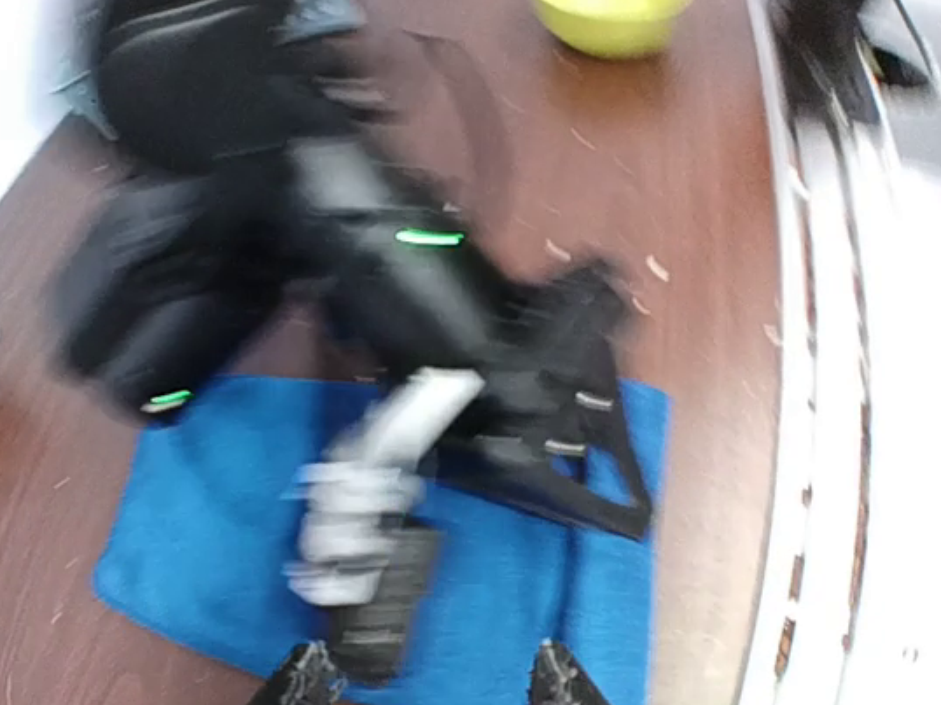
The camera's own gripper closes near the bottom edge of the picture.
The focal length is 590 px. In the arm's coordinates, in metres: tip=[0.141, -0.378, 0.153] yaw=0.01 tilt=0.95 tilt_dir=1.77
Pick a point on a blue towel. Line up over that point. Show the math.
Blue towel: pixel (202, 546)
Where the gripper would land: (518, 666)
Gap right in the image ≈ -0.147 m
Gap up in the image ≈ 0.052 m
Image right, in the arm's axes = (cos(yaw), sin(yaw)) = (cos(0.01), sin(0.01)) = (1.000, 0.010)
Image up, in the arm's axes = (-sin(yaw), cos(yaw)) = (-0.010, 1.000)
Move = gap right × image right + gap up × image up = -0.147 × (1.000, 0.010) + 0.052 × (-0.010, 1.000) = (-0.148, 0.051) m
Target = tip + move = (0.141, -0.378) + (-0.148, 0.051) = (-0.007, -0.327) m
Distance to move = √((-0.148)² + 0.051²) = 0.157 m
Lined up before the move (within 0.02 m)? 0.157 ≥ 0.02, so no
